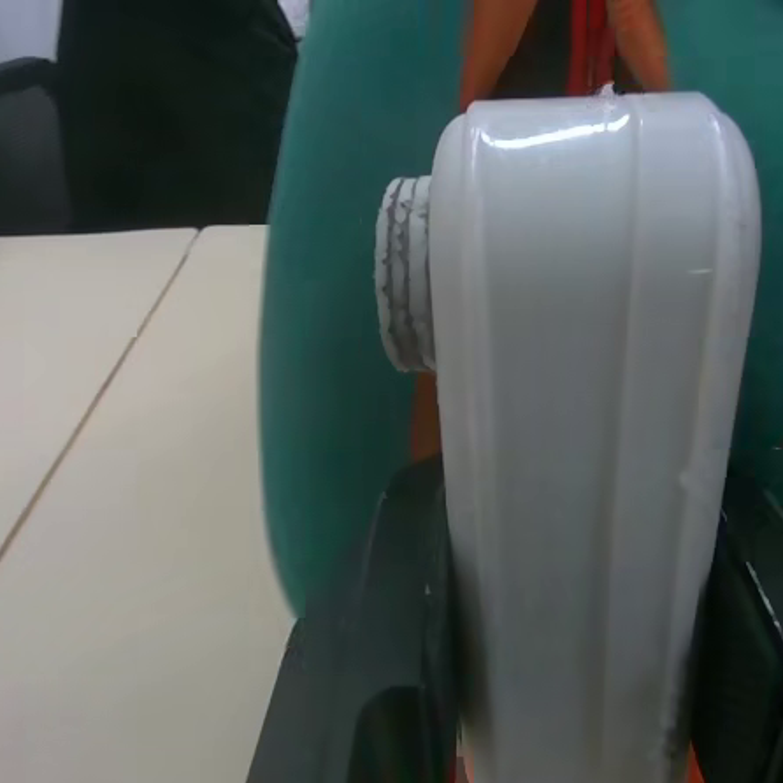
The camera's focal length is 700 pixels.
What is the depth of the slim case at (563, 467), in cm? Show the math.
Actual size: about 2.6 cm
Edges: (445, 467), (725, 467)
Apparent size = 725 - 445 = 280 px
Distance = focal length * actual size / apparent size = 700 * 2.6 / 280 = 6.5 cm
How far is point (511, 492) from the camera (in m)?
0.065
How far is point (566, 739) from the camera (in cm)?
7.6
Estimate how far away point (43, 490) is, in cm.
36.6
